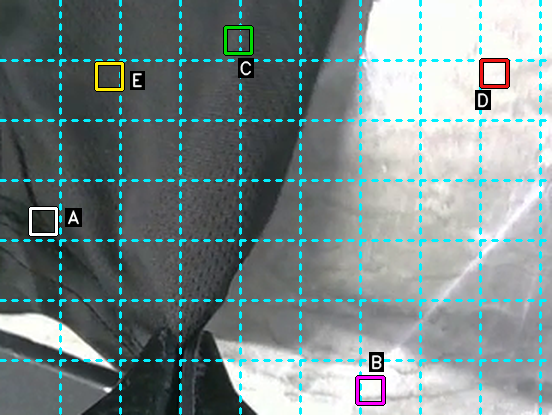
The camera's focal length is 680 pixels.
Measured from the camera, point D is 12.3 centimeters away.
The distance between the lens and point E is 15.2 centimeters.
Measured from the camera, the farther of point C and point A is point A.
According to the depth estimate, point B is 16.5 centimeters from the camera.
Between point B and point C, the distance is 8.8 centimeters.
